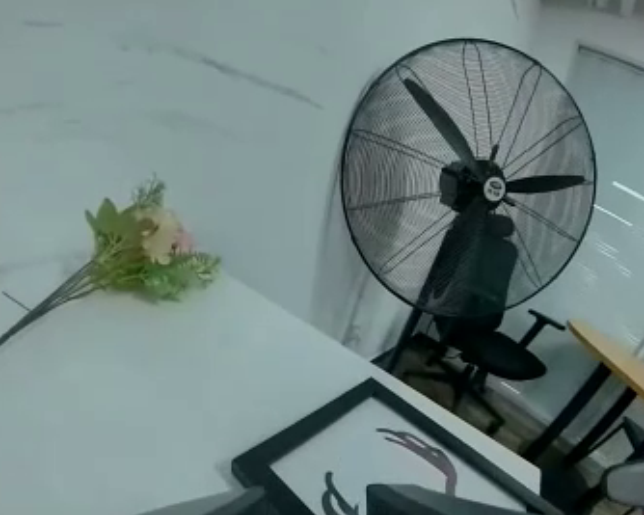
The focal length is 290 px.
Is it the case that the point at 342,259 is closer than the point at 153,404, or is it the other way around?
the point at 153,404

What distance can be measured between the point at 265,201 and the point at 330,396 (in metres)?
0.461

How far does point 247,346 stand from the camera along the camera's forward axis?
26.4 centimetres

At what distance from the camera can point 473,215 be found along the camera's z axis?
770 mm

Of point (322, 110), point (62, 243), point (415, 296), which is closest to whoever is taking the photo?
point (62, 243)

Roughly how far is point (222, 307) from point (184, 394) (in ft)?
0.481

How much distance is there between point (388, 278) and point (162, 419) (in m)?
0.734

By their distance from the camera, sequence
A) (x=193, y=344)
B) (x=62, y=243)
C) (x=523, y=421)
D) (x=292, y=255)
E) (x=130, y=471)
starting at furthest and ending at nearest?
(x=523, y=421)
(x=292, y=255)
(x=62, y=243)
(x=193, y=344)
(x=130, y=471)

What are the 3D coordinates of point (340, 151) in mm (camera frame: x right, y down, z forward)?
(44, -257, 721)

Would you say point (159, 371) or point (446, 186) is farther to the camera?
point (446, 186)

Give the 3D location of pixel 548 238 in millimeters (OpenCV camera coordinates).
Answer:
(672, -96, 774)

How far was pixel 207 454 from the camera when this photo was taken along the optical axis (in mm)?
142

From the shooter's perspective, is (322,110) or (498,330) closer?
(322,110)

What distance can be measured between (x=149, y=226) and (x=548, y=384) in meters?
2.218

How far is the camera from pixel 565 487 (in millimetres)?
968

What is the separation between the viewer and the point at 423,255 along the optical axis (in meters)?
0.831

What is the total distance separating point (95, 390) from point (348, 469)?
19.0 centimetres

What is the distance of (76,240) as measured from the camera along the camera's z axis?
1.150 feet

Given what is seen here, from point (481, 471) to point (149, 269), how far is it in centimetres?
36.7

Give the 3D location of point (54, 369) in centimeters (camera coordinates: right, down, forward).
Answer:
(-21.0, 7.2, 16.6)

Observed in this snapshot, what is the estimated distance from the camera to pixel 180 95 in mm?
410

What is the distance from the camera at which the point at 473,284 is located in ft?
2.757

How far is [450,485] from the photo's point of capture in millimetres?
148
